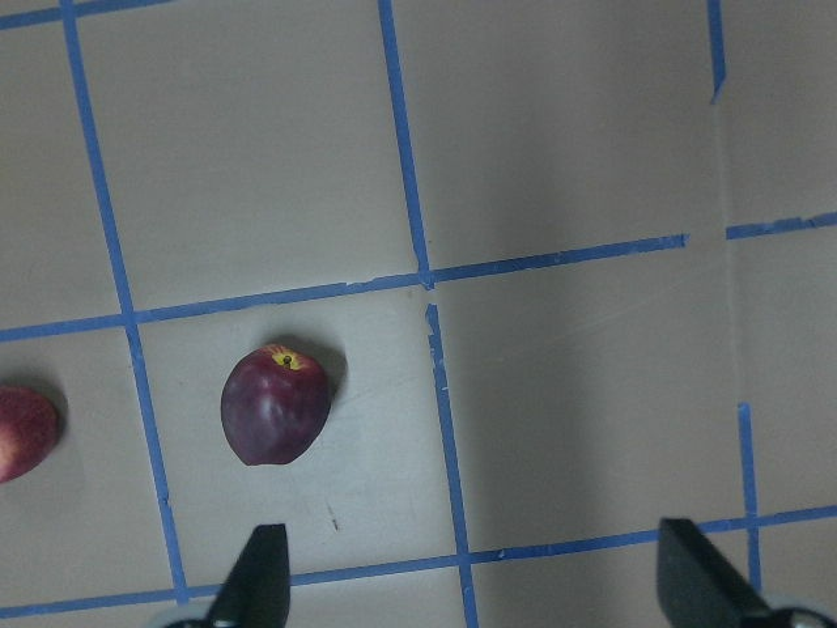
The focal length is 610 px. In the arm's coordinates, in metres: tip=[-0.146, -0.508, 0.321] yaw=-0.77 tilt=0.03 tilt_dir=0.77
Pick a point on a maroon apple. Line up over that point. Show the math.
Maroon apple: at (275, 404)
Spot straight below the gripper: (440, 352)
Gap right in the picture ≈ -0.117 m
Gap up in the picture ≈ -0.023 m
Picture right, in the arm's axes = (cos(yaw), sin(yaw)) = (cos(-0.77), sin(-0.77)) = (0.718, -0.696)
Picture up, in the arm's axes = (-sin(yaw), cos(yaw)) = (0.696, 0.718)
Move = gap right × picture right + gap up × picture up = -0.117 × (0.718, -0.696) + (-0.023) × (0.696, 0.718) = (-0.100, 0.065) m
Target = tip + move = (-0.146, -0.508) + (-0.100, 0.065) = (-0.246, -0.443) m
Distance to move = √((-0.100)² + 0.065²) = 0.119 m
Already lined up (within 0.02 m)? 0.119 ≥ 0.02, so no
